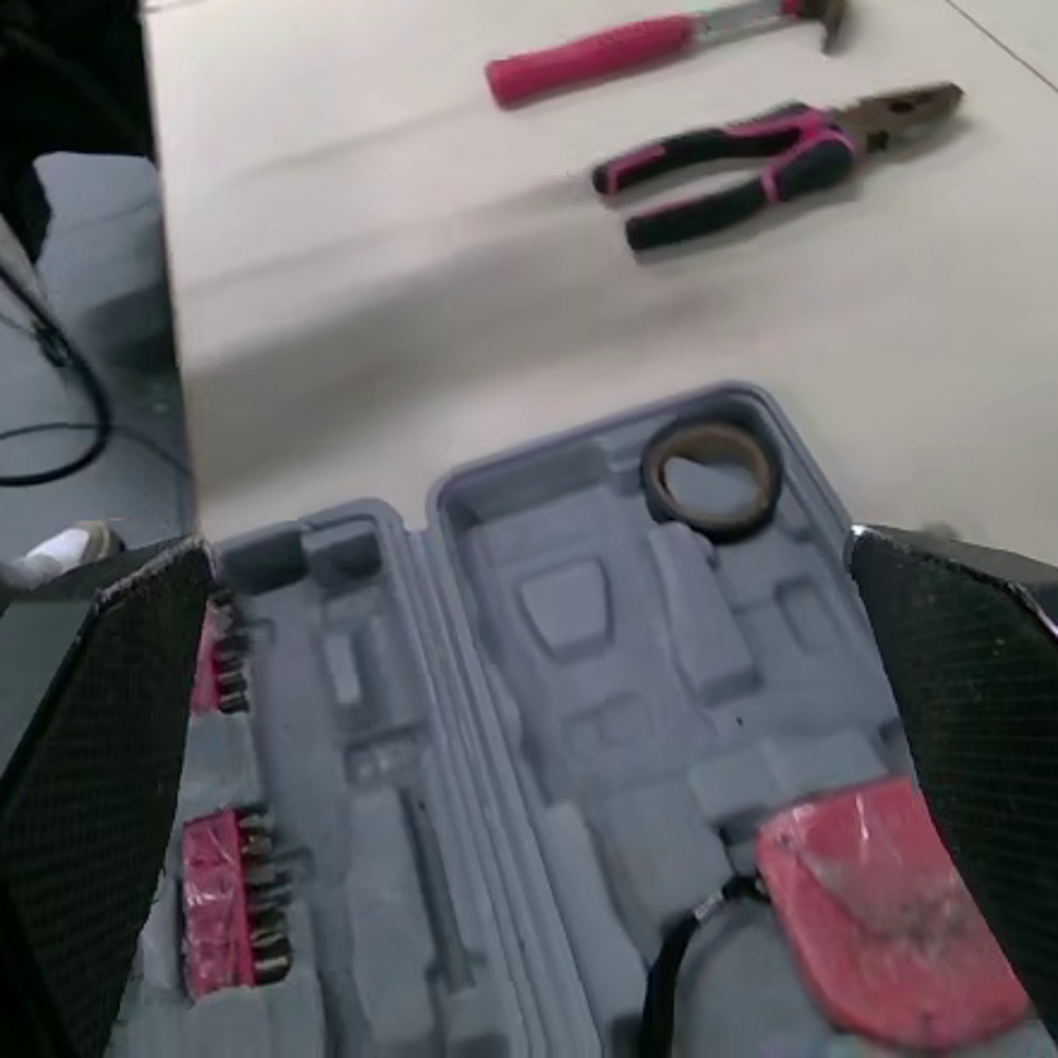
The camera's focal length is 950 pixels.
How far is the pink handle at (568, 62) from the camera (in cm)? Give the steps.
True span ≈ 10.2 cm
Opposite edges: (489, 87), (695, 24)
Span in the image = sqrt((695 - 489)^2 + (87 - 24)^2) = 215 px
Depth = focal length * true span / span in the image = 950 * 10.2 / 215 = 45.1 cm
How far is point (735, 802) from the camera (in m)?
0.246
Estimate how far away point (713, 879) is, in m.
0.238
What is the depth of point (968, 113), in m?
0.394
